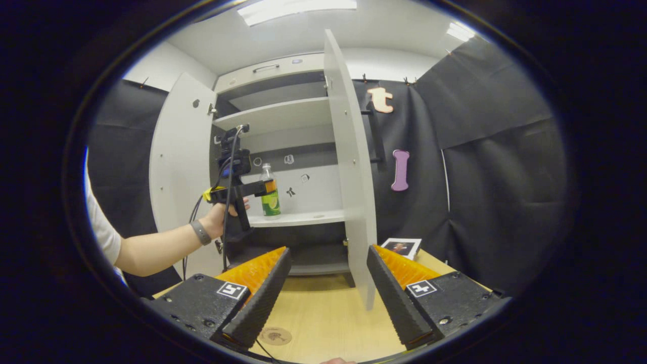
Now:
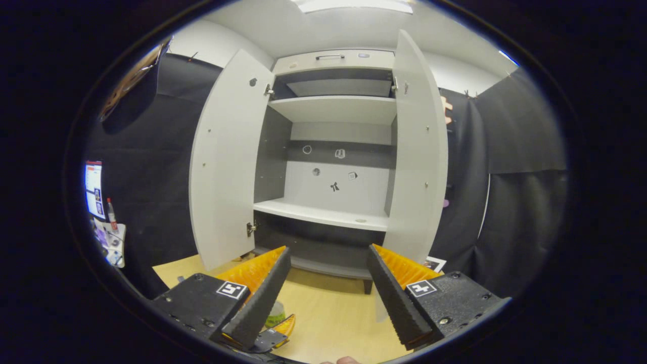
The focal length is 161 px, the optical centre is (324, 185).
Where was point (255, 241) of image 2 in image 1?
[227, 258]
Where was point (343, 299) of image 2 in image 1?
[331, 297]
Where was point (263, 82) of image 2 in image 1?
[205, 102]
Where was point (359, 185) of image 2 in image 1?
[312, 186]
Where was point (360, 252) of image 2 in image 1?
[334, 248]
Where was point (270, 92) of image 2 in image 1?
[213, 111]
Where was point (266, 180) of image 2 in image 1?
hidden
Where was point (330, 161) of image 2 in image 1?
[281, 168]
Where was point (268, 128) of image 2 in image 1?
[216, 146]
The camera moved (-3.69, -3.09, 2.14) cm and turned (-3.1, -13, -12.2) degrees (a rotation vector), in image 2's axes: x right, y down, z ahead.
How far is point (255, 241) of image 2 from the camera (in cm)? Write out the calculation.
Match in image 1: (227, 258)
Lens distortion: too large to triangulate
Depth ≈ 60.8 cm
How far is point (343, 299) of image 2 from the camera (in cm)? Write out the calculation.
Match in image 1: (331, 297)
Lens distortion: too large to triangulate
Depth ≈ 44.6 cm
